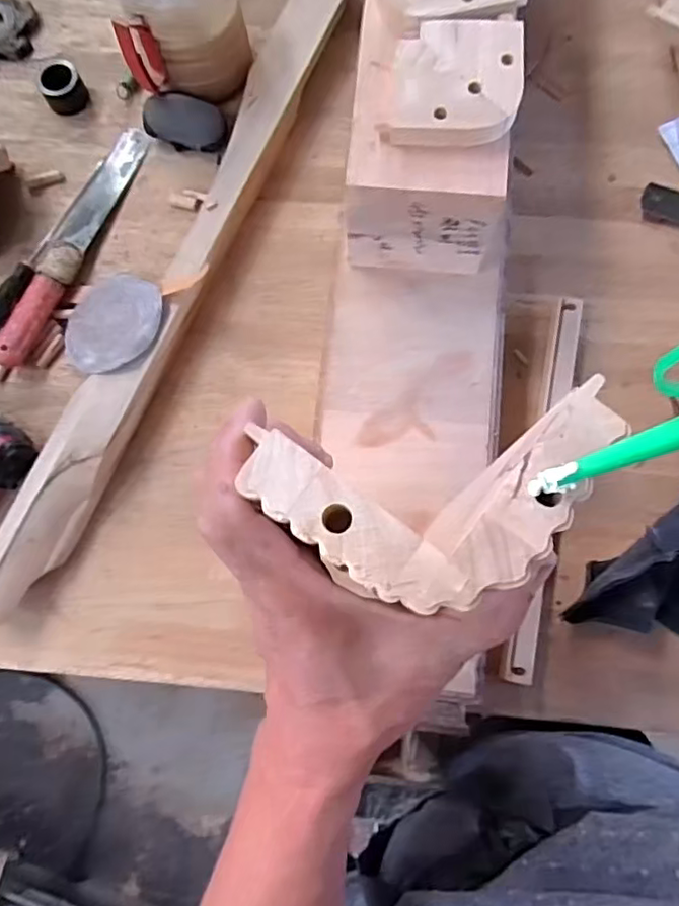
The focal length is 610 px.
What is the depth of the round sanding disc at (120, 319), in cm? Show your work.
Edge pixels: (114, 276), (114, 372)
Actual size ≈ 9.8 cm
Apparent size = 372 - 276 = 96 px
Distance from the camera = focal length × actual size / apparent size = 610 × 9.8 / 96 = 62.3 cm
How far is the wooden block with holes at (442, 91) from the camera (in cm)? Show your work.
Edge pixels: (385, 85), (523, 85)
Actual size ≈ 10.3 cm
Apparent size = 523 - 385 = 138 px
Distance from the camera = focal length × actual size / apparent size = 610 × 10.3 / 138 = 45.5 cm
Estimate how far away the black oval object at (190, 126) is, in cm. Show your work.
Edge pixels: (142, 112), (228, 133)
Actual size ≈ 9.8 cm
Apparent size = √((228 - 142)² + (133 - 112)²) = 89 px
Distance from the camera = focal length × actual size / apparent size = 610 × 9.8 / 89 = 67.2 cm
